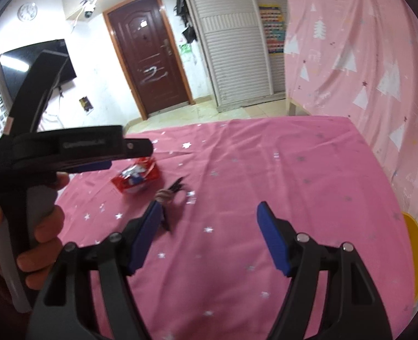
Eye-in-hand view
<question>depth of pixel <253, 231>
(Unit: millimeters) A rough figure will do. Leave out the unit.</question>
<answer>146</answer>
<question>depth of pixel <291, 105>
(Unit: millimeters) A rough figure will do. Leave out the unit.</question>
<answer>1506</answer>
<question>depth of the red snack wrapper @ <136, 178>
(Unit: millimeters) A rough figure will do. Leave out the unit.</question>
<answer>206</answer>
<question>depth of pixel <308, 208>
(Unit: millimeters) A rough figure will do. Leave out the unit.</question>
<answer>144</answer>
